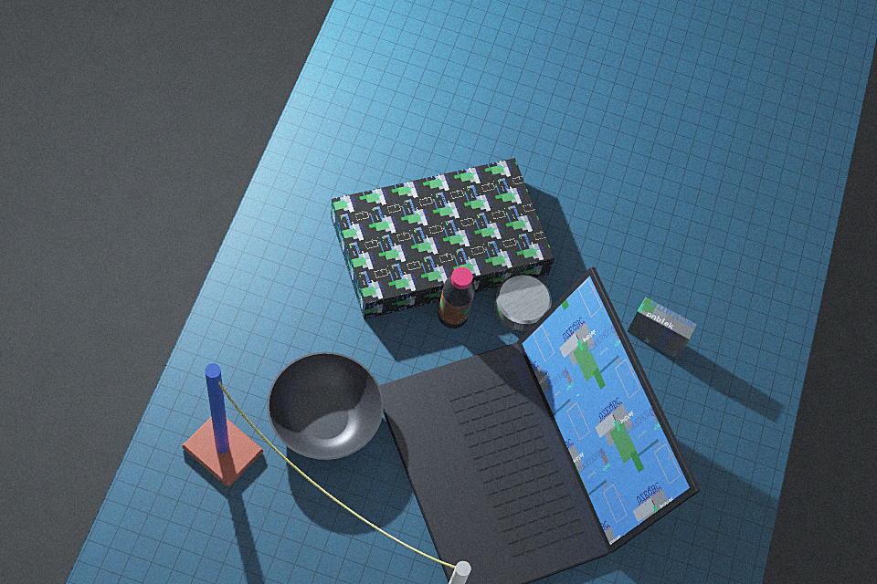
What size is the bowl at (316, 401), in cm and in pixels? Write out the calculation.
True size ≈ 16.3 cm
Edge pixels: (274, 380), (375, 431)
Size in the image = √((375 − 274)² + (431 − 380)²) = 113 px
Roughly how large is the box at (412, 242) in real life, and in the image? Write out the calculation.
True size ≈ 30.8 cm
Edge pixels: (345, 259), (536, 213)
Size in the image = √((536 − 345)² + (259 − 213)²) = 196 px
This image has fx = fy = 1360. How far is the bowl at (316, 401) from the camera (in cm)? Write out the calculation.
Depth = focal length × true size / size in the image = 1360 × 16.3 / 113 = 196.2 cm
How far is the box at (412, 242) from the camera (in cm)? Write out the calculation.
Depth = focal length × true size / size in the image = 1360 × 30.8 / 196 = 213.7 cm
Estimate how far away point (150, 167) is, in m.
3.076
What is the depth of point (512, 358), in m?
2.042
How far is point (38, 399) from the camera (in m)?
2.803
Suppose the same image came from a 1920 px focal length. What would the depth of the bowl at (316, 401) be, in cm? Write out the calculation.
Depth = focal length × true size / size in the image = 1920 × 16.3 / 113 = 277.0 cm
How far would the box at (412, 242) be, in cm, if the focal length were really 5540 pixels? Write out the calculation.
Depth = focal length × true size / size in the image = 5540 × 30.8 / 196 = 870.6 cm
